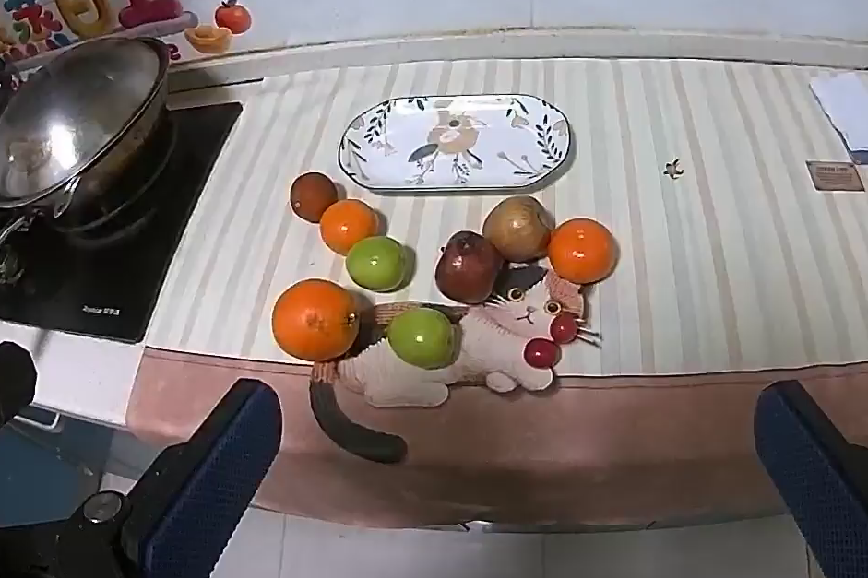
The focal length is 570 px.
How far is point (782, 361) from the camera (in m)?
0.50
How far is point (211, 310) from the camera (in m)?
0.57
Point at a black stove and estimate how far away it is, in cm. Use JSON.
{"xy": [88, 275], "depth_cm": 59.6}
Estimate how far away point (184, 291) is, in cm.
58.4
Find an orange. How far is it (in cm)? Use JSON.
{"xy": [314, 320], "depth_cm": 48.2}
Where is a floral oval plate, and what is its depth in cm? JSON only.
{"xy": [472, 141], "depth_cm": 69.2}
